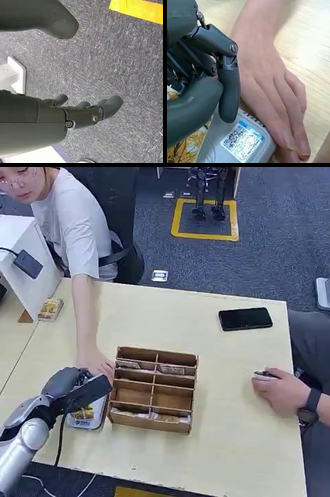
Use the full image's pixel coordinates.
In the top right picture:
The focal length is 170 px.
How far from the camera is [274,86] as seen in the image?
0.572ft

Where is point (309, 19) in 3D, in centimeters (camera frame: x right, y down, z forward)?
(10.4, -10.7, 31.3)

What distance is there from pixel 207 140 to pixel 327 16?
307 millimetres

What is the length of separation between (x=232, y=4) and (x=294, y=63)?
0.19 m

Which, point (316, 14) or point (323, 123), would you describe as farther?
point (316, 14)

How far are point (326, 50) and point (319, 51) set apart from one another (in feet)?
0.04

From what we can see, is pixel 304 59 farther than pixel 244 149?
Yes

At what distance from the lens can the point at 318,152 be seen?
0.492 feet

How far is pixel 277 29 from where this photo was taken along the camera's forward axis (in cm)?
28.5

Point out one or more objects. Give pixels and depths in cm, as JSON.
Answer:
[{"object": "sensor", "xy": [238, 149], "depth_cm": 11.5}]

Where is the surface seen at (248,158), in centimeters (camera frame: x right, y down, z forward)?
(0.0, 5.0, 11.2)

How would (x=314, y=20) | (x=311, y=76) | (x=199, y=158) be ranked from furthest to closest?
(x=314, y=20)
(x=311, y=76)
(x=199, y=158)

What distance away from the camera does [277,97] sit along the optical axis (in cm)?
16.5

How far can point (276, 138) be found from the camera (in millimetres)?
129

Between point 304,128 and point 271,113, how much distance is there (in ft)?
0.12

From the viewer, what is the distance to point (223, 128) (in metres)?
0.12

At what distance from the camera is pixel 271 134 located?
0.433ft

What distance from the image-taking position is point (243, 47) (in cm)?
18.9
